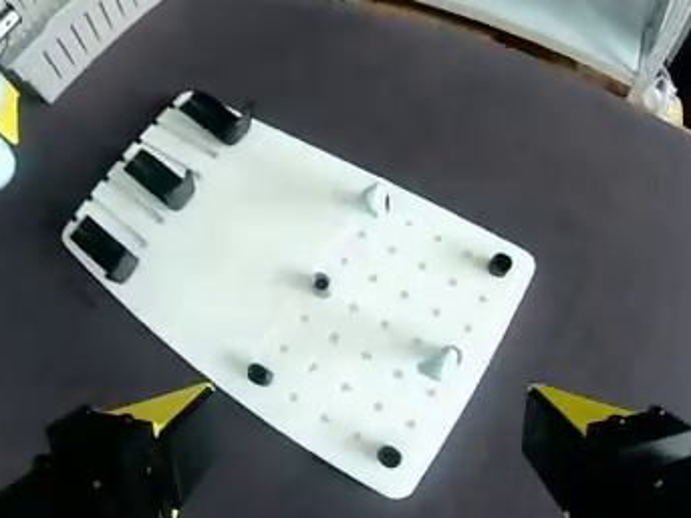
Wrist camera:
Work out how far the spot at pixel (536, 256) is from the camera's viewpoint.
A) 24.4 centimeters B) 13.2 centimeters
A
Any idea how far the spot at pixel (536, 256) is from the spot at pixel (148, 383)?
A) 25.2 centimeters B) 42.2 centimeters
A
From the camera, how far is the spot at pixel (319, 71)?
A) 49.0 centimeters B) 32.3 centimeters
B
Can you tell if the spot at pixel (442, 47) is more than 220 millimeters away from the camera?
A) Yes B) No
A
